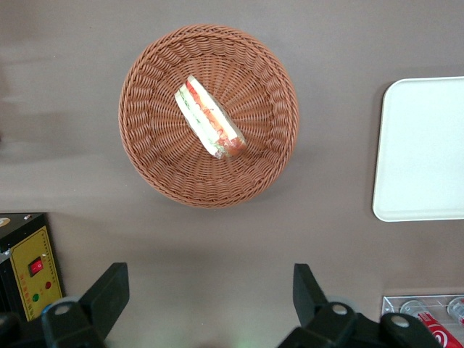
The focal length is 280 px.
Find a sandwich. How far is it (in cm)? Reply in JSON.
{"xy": [209, 119], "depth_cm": 41.2}
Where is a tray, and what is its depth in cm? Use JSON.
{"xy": [420, 148], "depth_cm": 51.4}
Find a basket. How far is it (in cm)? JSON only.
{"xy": [151, 156], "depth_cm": 50.2}
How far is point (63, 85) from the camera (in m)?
0.494
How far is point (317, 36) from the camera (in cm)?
46.6
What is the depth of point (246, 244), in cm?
57.7
